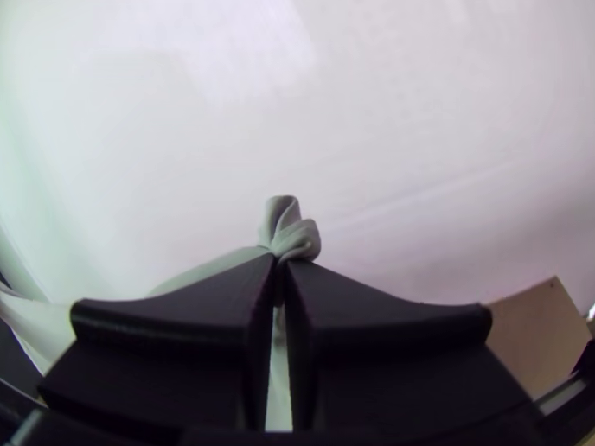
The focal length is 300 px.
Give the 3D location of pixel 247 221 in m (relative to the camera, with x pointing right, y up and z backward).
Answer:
(-0.083, 0.002, -0.496)

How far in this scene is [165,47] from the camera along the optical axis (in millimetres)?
371

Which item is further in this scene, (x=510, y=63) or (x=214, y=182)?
(x=214, y=182)

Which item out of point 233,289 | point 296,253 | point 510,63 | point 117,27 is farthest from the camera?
point 117,27

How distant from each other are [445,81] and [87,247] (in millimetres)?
849

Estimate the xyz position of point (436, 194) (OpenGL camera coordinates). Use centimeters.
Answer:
(21.2, 3.7, -41.8)

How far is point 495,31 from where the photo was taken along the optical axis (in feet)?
0.93

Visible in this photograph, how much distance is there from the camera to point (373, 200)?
0.44 metres

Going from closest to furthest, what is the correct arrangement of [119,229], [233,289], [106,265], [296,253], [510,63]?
[233,289], [296,253], [510,63], [119,229], [106,265]

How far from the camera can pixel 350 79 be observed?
361 millimetres

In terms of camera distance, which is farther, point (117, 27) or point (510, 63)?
point (117, 27)

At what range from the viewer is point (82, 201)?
562 millimetres

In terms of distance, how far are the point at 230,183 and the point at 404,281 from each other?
343 mm

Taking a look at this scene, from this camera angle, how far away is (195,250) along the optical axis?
55.1cm

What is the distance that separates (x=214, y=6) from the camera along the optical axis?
0.33m

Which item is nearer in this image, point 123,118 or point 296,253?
point 296,253

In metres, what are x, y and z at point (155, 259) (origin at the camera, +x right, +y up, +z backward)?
(-0.304, -0.087, -0.590)

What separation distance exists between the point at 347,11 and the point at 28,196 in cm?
94.9

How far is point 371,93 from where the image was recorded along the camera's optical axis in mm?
366

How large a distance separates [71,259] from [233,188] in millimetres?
619

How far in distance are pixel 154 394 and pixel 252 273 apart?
46 mm

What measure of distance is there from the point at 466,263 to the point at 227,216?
0.43 meters

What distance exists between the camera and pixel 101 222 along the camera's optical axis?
0.58 metres
